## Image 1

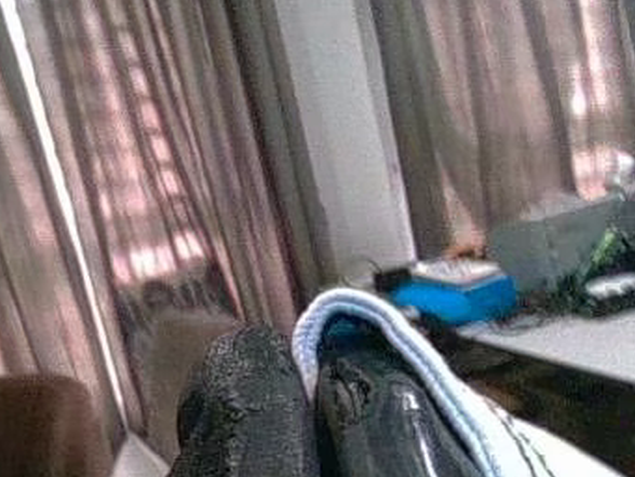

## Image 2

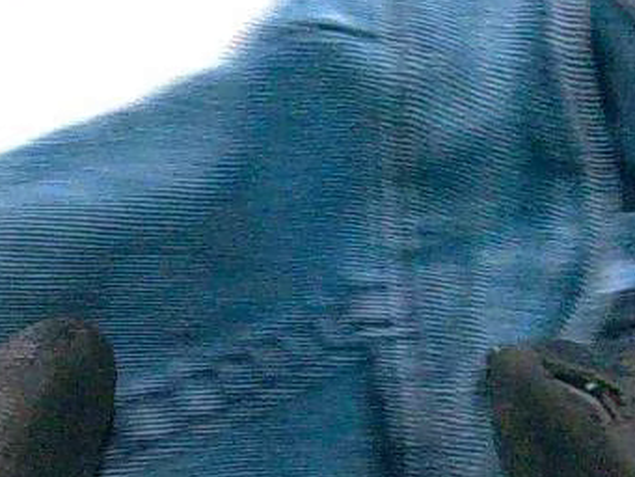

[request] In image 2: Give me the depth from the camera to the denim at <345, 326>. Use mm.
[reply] Around 113 mm.
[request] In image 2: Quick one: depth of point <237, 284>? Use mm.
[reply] Around 111 mm.
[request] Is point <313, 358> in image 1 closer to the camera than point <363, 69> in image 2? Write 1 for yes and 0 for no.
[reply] 1
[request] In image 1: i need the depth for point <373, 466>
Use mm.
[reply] Around 69 mm.
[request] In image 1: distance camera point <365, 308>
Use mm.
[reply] Around 102 mm.
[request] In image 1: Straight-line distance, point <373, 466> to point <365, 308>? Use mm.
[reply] Around 35 mm.
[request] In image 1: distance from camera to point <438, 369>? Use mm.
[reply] Around 94 mm.
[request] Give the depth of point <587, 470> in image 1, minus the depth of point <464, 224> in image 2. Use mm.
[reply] -23 mm.
